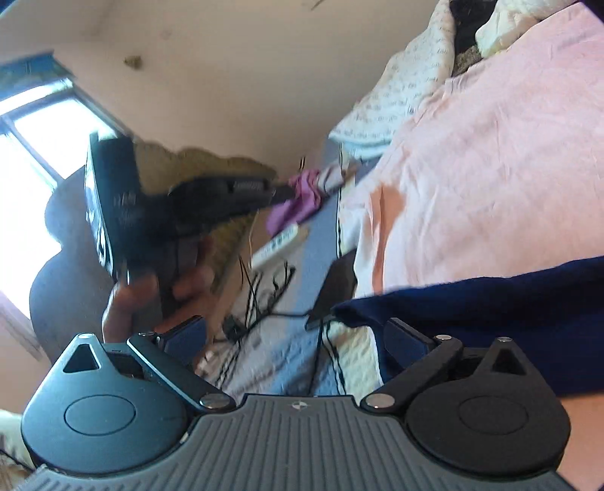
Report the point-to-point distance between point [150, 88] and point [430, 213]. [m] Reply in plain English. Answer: About 2.433 m apart.
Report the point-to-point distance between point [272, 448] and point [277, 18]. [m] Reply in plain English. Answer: About 2.128 m apart.
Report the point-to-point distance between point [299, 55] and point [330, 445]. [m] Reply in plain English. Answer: About 2.059 m apart.
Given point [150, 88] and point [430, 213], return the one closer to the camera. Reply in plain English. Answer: Point [430, 213] is closer.
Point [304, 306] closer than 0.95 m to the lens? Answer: yes
